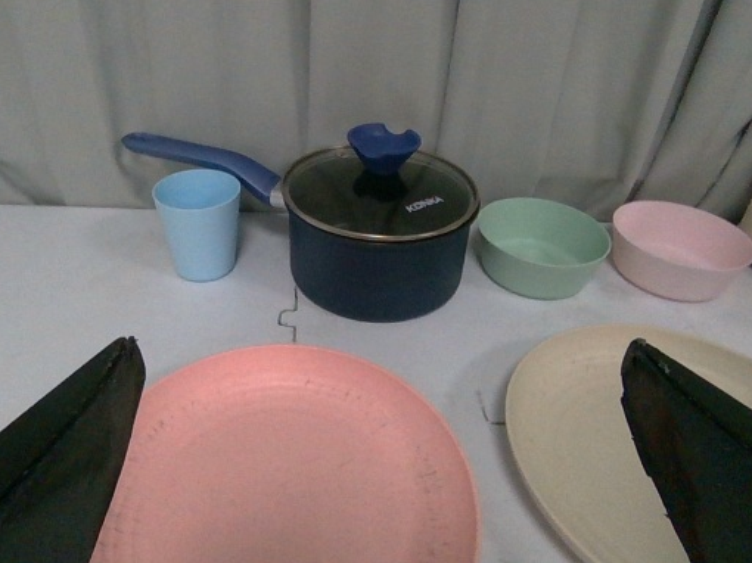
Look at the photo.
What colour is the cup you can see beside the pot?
The cup is light blue.
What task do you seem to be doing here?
I seem to be handling dishes and cookware on a table, though my gripper is open and holds nothing yet.
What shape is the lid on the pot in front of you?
The lid on the pot is round.
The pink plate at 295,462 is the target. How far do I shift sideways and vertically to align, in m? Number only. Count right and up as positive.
-0.022, -0.258
